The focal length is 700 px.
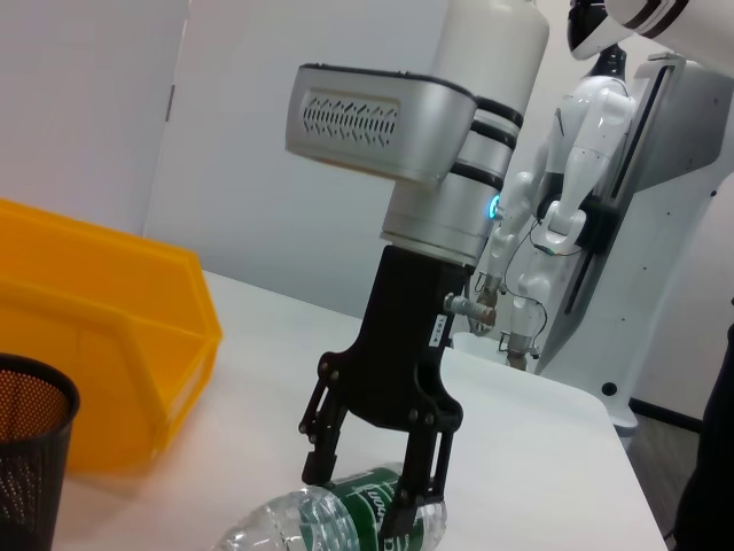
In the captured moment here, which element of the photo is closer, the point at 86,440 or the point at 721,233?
the point at 86,440

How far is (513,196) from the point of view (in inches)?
87.56

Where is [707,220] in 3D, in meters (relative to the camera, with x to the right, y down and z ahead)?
(1.265, -0.210, 2.568)

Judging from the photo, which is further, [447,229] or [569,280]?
[569,280]

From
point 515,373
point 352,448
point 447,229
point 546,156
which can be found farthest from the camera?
point 546,156

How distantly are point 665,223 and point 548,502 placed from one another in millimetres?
1487

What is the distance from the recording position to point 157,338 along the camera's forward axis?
0.52 metres

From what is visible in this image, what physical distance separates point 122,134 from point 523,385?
1.676 feet

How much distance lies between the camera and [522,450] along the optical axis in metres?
0.64

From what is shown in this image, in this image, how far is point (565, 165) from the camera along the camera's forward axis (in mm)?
1849

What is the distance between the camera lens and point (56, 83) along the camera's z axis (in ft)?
1.94

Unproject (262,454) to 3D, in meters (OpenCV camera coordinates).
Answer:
(-0.071, 0.128, 0.512)

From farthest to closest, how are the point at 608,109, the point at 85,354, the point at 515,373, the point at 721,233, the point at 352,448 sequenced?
the point at 721,233
the point at 608,109
the point at 515,373
the point at 352,448
the point at 85,354

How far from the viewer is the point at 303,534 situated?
0.36m

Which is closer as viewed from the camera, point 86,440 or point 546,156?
point 86,440

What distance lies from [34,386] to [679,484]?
95.63 inches

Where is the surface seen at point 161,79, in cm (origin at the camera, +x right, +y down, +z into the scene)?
(-22.1, -22.2, 78.5)

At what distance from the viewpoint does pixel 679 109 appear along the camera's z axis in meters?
1.80

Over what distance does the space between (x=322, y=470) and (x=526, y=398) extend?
1.312ft

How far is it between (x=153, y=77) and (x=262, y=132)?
0.446ft

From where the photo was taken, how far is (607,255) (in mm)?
1907

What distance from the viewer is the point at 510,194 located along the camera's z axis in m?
2.26

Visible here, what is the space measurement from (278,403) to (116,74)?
359 millimetres
